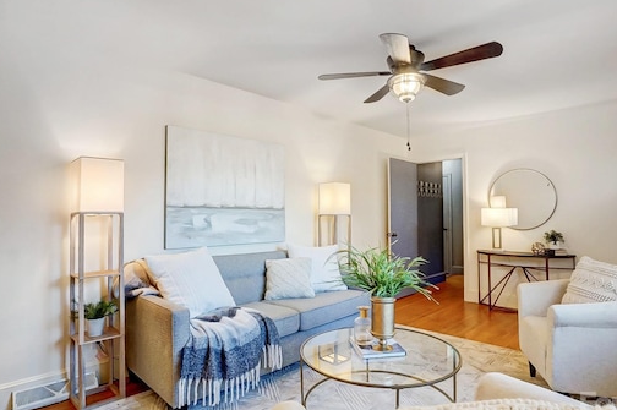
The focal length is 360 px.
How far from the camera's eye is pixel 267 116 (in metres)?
3.84

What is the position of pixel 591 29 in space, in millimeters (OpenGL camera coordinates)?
(1955, 1208, -2448)

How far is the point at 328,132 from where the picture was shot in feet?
14.9

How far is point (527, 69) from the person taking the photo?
3097mm

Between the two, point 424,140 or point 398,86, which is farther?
point 424,140

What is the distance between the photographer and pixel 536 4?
2147 mm

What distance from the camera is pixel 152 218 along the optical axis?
298 cm

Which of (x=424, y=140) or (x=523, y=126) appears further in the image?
(x=424, y=140)

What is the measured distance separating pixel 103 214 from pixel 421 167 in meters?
4.97

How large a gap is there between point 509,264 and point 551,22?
3.25 m

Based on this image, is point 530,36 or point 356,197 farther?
point 356,197

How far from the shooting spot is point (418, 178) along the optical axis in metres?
6.01

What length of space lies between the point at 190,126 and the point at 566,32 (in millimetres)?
2987

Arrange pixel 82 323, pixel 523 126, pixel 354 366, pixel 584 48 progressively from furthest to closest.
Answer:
pixel 523 126 → pixel 584 48 → pixel 82 323 → pixel 354 366

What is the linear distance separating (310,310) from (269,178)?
4.94 feet

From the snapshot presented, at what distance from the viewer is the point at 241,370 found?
2275 mm

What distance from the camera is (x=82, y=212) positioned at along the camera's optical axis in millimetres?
2311

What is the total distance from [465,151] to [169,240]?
4.14 metres

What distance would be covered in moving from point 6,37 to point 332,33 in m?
2.11

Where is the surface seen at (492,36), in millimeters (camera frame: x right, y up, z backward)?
(1304, 1195, -2522)

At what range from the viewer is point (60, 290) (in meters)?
2.51

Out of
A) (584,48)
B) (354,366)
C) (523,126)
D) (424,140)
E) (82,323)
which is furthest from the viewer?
(424,140)

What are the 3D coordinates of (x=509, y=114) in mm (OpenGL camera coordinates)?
(2531, 1139, -4479)
